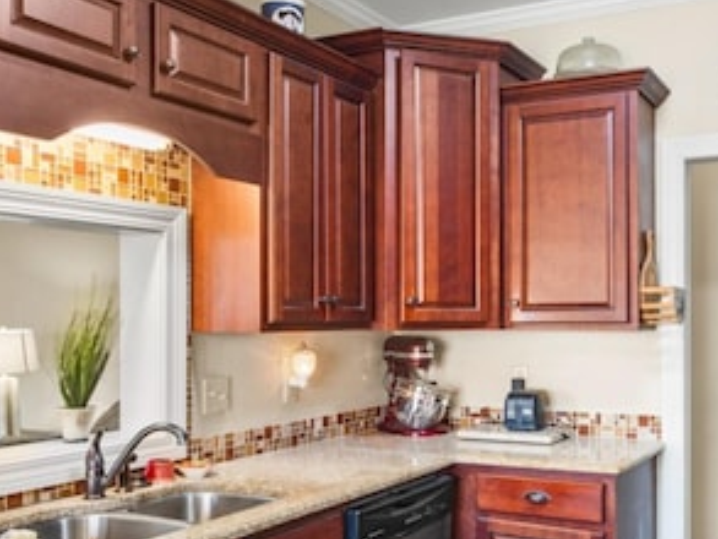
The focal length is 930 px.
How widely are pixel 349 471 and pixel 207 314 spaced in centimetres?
69

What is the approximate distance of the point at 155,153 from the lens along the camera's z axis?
119 inches

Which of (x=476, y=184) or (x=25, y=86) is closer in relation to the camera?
(x=25, y=86)

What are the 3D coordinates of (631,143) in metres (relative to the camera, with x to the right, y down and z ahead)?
(1.02, -0.47, 3.51)

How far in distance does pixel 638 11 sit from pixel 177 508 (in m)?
2.71

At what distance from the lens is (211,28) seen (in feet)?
9.05

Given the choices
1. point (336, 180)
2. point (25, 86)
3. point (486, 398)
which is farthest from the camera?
point (486, 398)

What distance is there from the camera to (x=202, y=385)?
3.14m

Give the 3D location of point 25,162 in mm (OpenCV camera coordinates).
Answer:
(-902, -283, 2583)

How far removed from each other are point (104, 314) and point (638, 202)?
1987mm

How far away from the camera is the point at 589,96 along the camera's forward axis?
141 inches

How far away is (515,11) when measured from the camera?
4.12 metres

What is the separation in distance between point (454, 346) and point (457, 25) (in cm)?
144

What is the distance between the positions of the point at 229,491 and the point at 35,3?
1.40 metres

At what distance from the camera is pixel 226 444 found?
10.6 feet

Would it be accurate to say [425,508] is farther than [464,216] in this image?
No

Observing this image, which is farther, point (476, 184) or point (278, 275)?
point (476, 184)

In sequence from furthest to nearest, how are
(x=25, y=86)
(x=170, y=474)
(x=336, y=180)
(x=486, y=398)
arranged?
(x=486, y=398), (x=336, y=180), (x=170, y=474), (x=25, y=86)

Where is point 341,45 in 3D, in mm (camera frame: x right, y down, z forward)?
(-63, -836, 3600)

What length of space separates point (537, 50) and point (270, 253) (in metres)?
1.78

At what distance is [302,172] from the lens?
3179 millimetres

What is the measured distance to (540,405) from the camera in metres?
3.80

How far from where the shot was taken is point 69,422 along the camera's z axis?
282 centimetres
